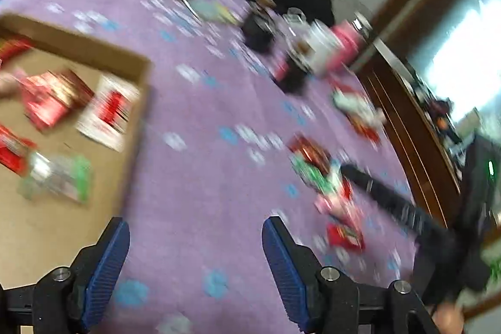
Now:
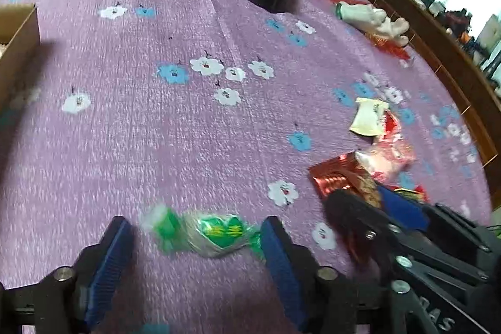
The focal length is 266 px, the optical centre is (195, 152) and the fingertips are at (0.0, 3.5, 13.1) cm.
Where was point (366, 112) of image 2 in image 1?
[334, 181]
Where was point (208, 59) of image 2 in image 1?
[247, 128]
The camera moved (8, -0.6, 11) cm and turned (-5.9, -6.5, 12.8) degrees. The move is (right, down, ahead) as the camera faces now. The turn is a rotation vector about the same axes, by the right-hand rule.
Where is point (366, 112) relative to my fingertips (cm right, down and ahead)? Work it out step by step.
Match in image 1: (334, 181)
Lens distortion: too large to triangulate
Depth by eye ≈ 19.4 cm
Right of the camera ≈ 14.8 cm
Down from the camera ≈ -3.5 cm
Offset = (right, down, depth) - fingertips = (14.8, -3.5, 19.4) - (0.0, 3.5, 13.1) = (14.8, -7.0, 6.3) cm
Between the fingers? no
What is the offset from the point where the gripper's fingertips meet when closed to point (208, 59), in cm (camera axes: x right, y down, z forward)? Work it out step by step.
Match in image 1: (247, 128)
Lens distortion: small
Without the rotation = (247, 128) rotated by (5.9, 6.5, -12.8) degrees = (270, 84)
Shift in x = 270 - 208 = 62 px
Pixels from centre = 270 - 195 = 75 px
Depth = (focal length × move right - pixels from centre × move ahead) / shift = (266 × 8 - 75 × 11) / 62 = (2128 - 825) / 62 = 1303 / 62 = 21.0 cm
Right of the camera ≈ 1.1 cm
Down from the camera ≈ -7.7 cm
Offset = (right, down, depth) - fingertips = (1.1, -7.7, 21.0) - (0.0, 3.5, 13.1) = (1.1, -11.2, 7.9) cm
Between the fingers? no
